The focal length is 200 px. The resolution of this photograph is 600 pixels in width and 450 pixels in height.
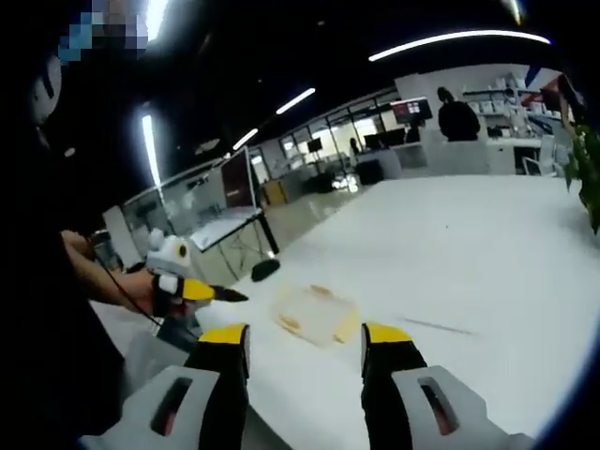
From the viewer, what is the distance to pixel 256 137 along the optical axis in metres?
5.049

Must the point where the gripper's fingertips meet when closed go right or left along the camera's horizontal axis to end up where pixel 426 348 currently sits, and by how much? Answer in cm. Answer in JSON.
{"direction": "right", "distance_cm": 16.4}

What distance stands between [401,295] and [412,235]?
0.754 ft

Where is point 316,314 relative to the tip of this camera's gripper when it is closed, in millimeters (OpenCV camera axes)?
(15, 107, 235)

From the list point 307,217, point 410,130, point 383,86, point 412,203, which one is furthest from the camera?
point 383,86

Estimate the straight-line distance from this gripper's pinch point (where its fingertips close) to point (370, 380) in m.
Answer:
0.070

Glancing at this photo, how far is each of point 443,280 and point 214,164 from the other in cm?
596.8

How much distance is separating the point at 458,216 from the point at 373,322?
448mm

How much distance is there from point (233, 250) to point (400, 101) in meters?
3.221

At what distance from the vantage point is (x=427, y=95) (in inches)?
137.42

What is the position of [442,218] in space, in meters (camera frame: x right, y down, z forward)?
(0.427, -0.038, 0.498)

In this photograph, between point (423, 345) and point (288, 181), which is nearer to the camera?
point (423, 345)

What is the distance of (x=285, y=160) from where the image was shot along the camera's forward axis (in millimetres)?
5179

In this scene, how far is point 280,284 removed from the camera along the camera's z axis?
1.667ft

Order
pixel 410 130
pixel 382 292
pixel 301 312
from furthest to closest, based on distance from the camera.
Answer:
pixel 410 130 → pixel 301 312 → pixel 382 292

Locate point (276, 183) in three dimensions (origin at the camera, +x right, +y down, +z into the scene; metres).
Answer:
(-0.693, -1.230, 4.969)

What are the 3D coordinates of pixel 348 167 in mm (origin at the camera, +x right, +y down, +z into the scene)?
(1162, -1644, 4843)

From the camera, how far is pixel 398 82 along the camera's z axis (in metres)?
3.858

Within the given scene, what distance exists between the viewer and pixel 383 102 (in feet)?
13.846

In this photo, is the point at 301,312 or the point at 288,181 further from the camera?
the point at 288,181

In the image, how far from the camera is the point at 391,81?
3.994 meters

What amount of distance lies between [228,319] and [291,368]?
23.5 cm

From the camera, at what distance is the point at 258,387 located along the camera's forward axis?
0.774ft

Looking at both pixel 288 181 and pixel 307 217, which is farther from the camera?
pixel 288 181

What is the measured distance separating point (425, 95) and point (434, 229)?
551.0 centimetres

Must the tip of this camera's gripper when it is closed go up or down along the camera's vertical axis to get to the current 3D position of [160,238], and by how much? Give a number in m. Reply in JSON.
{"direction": "up", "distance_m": 0.042}

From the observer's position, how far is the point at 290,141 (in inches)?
201.17
